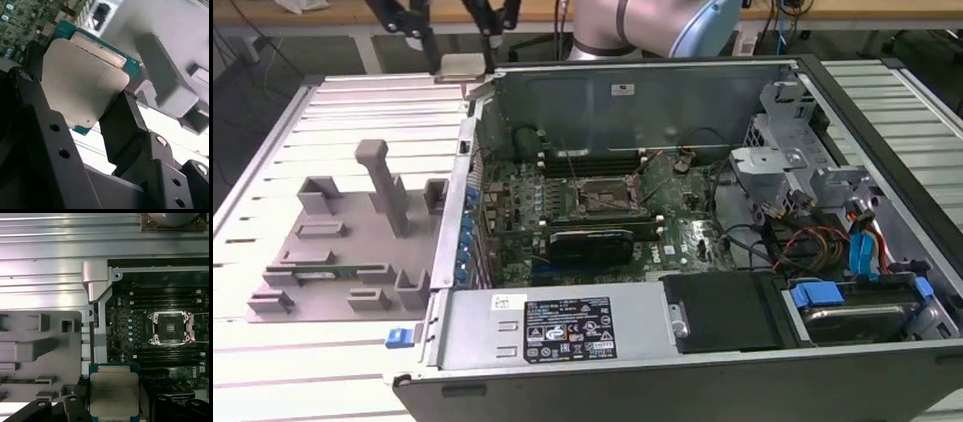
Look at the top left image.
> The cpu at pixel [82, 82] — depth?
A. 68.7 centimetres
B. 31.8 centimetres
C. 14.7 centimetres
C
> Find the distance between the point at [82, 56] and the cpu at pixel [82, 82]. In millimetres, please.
14 millimetres
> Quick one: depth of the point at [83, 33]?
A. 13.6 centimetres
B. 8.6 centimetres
A
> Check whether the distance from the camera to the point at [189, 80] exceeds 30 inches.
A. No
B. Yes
A
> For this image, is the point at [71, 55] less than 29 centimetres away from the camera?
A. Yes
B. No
A
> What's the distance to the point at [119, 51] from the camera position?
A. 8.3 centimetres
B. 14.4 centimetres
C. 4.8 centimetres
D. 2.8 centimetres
B
